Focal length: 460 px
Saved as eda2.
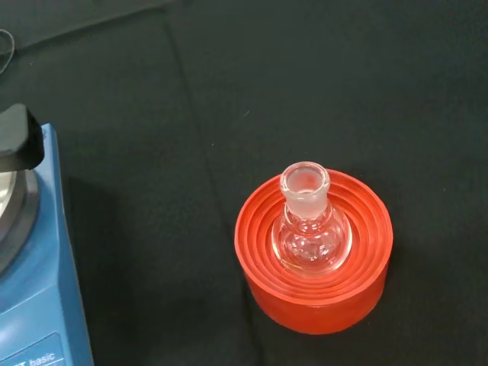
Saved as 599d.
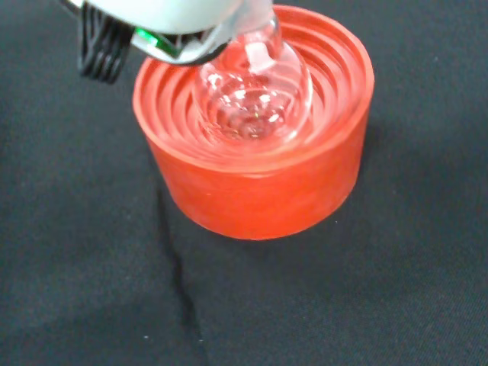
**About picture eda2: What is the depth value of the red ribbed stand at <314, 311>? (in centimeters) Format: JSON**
{"answer_cm": 26.1}

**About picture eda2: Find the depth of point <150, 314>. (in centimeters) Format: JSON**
{"answer_cm": 31.9}

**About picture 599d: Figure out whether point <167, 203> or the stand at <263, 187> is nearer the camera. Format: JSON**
{"answer": "stand at <263, 187>"}

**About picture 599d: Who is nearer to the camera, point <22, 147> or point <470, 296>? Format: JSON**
{"answer": "point <470, 296>"}

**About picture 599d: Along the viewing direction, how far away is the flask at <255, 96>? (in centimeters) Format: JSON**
{"answer_cm": 17.7}

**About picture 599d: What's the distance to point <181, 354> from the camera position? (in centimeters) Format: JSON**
{"answer_cm": 17.3}

